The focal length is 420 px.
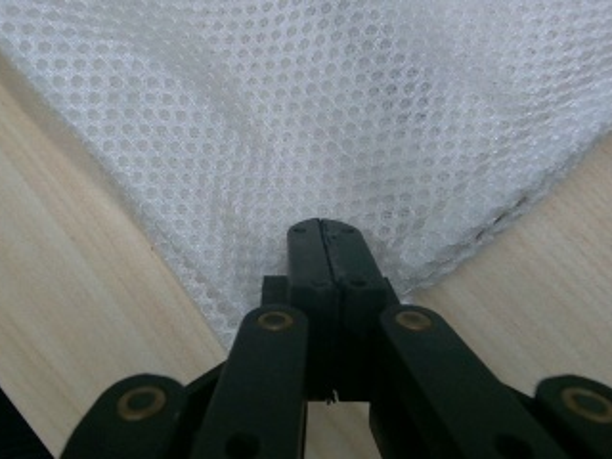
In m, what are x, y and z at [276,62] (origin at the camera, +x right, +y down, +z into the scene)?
(-0.007, -0.040, 0.100)

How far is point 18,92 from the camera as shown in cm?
11.8

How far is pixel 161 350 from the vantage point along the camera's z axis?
0.370ft

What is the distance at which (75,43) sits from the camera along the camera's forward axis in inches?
3.83

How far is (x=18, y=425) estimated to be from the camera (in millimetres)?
121

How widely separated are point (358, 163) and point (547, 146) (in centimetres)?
4.1

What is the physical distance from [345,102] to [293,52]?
0.057 feet

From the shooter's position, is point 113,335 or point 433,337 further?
point 113,335

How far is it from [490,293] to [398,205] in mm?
38

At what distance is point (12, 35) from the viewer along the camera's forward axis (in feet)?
0.313

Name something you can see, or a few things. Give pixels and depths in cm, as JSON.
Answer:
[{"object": "flat weave", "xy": [339, 115], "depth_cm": 9.8}]

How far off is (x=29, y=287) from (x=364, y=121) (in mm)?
104

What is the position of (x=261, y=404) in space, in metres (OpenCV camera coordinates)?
(-0.006, 0.021, 0.050)

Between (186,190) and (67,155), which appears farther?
(67,155)

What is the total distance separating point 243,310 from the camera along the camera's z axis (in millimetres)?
95

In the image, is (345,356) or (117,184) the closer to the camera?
(345,356)

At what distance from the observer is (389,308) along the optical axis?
0.238ft

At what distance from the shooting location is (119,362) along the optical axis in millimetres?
113
